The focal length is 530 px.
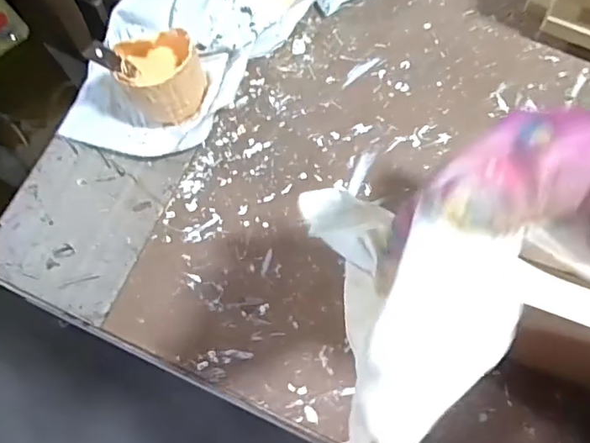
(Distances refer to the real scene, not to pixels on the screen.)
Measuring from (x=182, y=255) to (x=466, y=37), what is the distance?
0.295 metres

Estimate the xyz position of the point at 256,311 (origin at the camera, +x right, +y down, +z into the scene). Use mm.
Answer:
(-27, 63, 379)

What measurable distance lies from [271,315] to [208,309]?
0.147 feet

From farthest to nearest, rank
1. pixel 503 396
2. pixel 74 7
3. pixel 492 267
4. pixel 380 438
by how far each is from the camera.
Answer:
pixel 74 7
pixel 503 396
pixel 492 267
pixel 380 438

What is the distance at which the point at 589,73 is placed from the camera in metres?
0.430

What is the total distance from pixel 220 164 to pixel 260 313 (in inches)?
4.70

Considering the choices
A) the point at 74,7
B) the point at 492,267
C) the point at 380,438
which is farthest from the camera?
the point at 74,7

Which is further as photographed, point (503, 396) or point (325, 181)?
point (325, 181)

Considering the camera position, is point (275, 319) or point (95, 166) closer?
point (275, 319)

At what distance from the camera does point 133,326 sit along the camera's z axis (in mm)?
378

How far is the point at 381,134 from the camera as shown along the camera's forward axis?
0.417 metres

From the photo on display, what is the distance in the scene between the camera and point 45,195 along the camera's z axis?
16.26 inches

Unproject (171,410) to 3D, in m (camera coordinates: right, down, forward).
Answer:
(-0.299, 0.454, 1.305)

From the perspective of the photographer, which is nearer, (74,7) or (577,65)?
(577,65)

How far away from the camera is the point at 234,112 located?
42.5 centimetres

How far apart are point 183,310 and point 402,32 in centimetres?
28.8

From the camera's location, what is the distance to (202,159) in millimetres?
414

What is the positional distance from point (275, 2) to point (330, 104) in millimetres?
99

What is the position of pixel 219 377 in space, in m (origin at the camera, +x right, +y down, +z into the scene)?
(-0.052, 0.107, 0.370)

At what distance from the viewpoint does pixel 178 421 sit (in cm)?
130.5

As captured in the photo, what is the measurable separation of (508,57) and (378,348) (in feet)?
1.198

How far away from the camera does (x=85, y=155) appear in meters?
0.423

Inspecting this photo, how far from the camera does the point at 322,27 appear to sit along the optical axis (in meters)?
0.446
